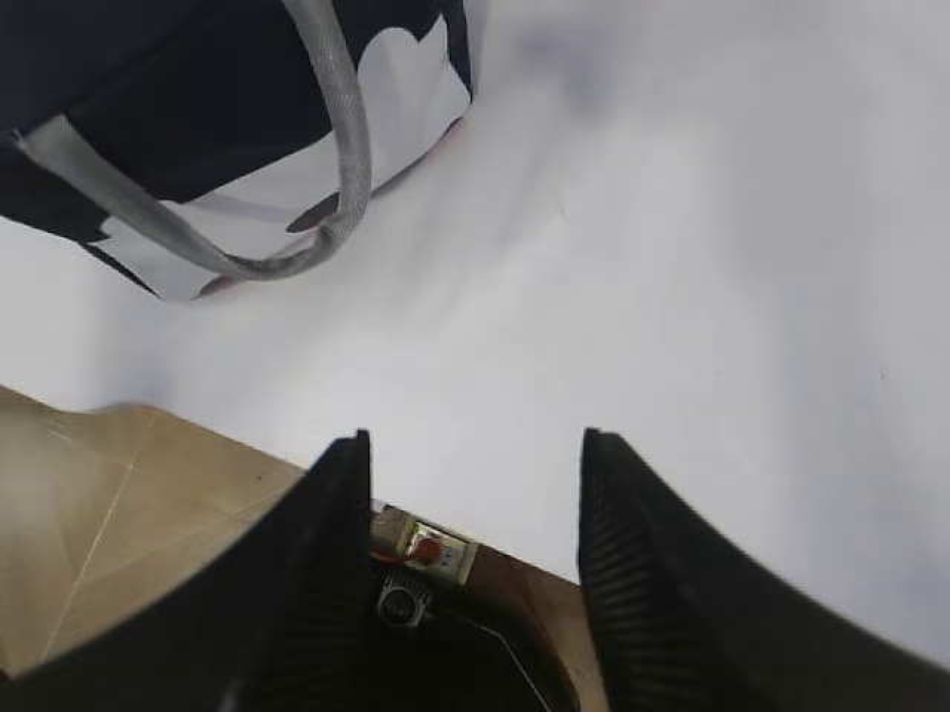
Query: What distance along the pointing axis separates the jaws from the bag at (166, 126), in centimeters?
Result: About 19.6 centimeters, forward only.
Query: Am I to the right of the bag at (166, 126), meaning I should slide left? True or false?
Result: True
